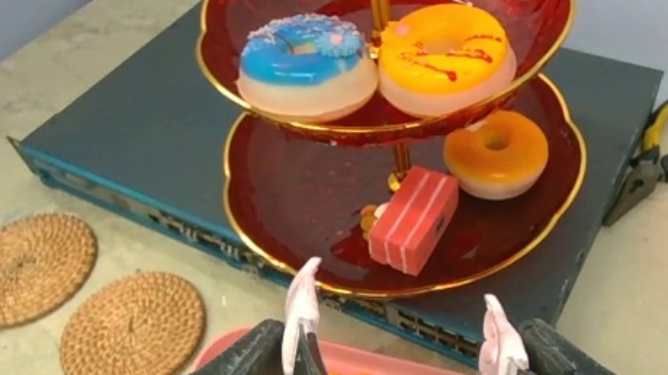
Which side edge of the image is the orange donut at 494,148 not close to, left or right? left
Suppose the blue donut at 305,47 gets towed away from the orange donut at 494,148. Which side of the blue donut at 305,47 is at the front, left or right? left
